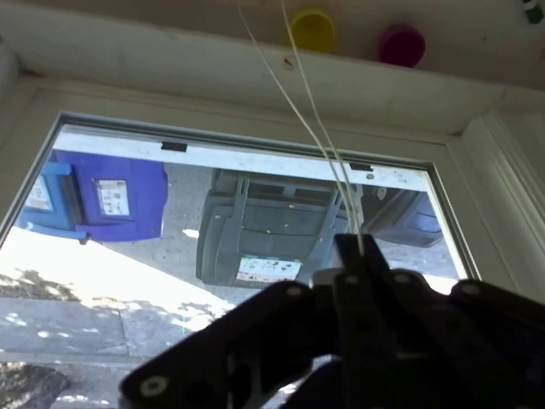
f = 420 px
Input: Of point (355, 275) and point (325, 35), which is a longer way from the camera?
Output: point (325, 35)
Input: Of point (492, 247) and point (510, 51), which is a longer way from the camera?
Output: point (510, 51)
Input: Of point (513, 185) and point (332, 130), which is a longer way from the camera?
Output: point (332, 130)
Input: So how far is point (355, 275) from point (337, 61)?
Output: around 16.8in
Input: What's the distance from my viewpoint to point (337, 61)?
Output: around 19.9in
Input: Please estimate how far point (513, 185) lies from point (325, 35).
Output: around 11.5in
